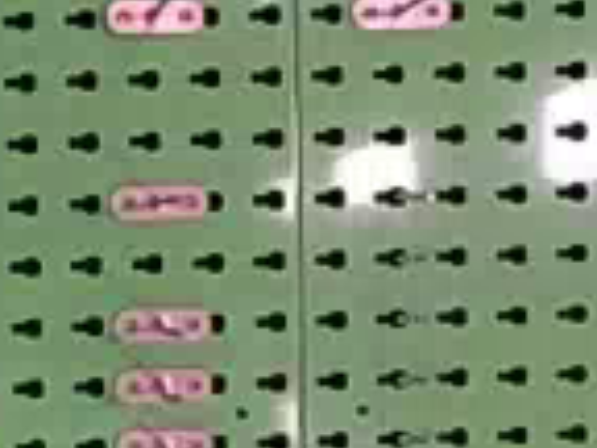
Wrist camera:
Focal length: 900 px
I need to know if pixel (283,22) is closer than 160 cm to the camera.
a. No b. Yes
b. Yes
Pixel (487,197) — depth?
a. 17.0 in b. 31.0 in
b. 31.0 in
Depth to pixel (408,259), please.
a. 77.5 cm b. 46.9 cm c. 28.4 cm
a. 77.5 cm
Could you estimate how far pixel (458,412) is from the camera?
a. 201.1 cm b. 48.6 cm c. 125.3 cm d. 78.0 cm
d. 78.0 cm
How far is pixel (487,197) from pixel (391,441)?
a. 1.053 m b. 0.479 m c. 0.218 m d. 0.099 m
c. 0.218 m
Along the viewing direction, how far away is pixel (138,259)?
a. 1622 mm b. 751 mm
b. 751 mm
